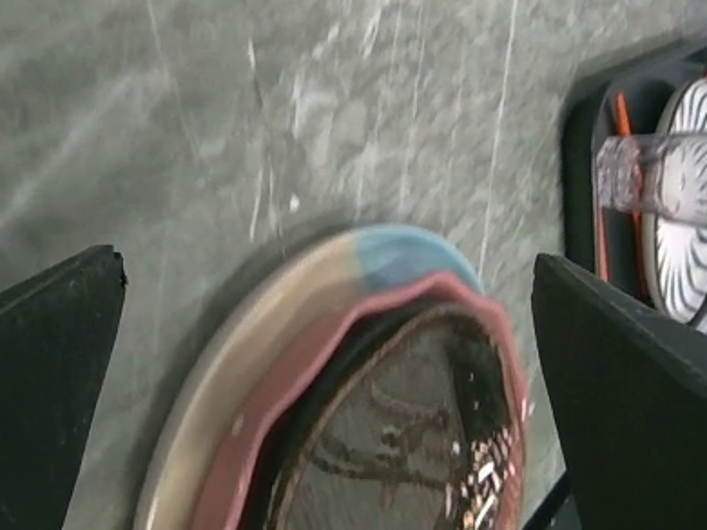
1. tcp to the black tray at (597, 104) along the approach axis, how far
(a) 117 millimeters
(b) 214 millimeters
(b) 214 millimeters
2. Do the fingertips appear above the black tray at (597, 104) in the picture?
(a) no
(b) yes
(a) no
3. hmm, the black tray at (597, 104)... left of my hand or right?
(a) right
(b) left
(a) right
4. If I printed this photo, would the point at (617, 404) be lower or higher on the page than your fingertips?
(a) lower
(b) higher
(a) lower
